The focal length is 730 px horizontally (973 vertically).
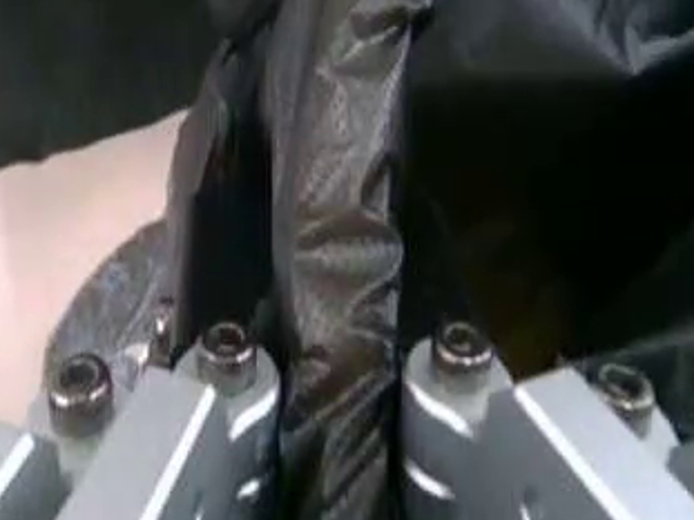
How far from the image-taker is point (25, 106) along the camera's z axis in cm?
25.2

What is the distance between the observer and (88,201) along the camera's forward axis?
0.342 meters

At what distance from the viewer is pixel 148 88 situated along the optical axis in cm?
28.9

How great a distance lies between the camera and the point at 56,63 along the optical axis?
25.4 centimetres

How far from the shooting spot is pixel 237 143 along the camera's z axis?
0.118 m

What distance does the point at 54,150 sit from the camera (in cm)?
27.0

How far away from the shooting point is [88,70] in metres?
0.265
